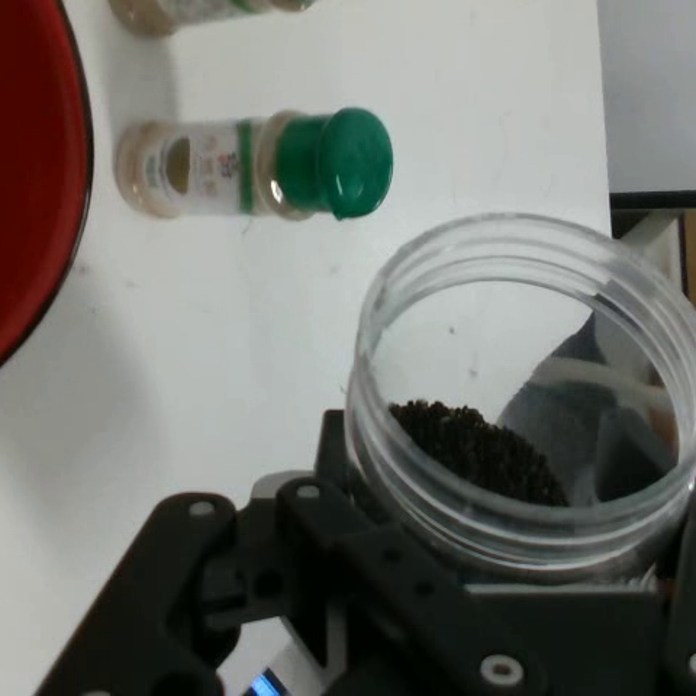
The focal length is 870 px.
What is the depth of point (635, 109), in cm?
113.7
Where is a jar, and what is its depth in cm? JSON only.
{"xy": [292, 166], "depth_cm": 28.8}
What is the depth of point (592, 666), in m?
0.10
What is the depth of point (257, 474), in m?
0.42
